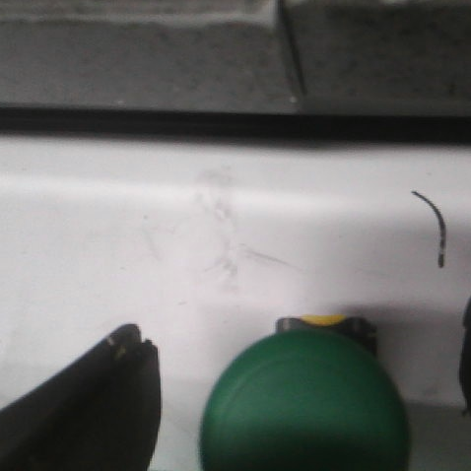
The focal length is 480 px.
[request] Sideways distance, fingertips to the green button?
[reply] Left: 1 millimeter
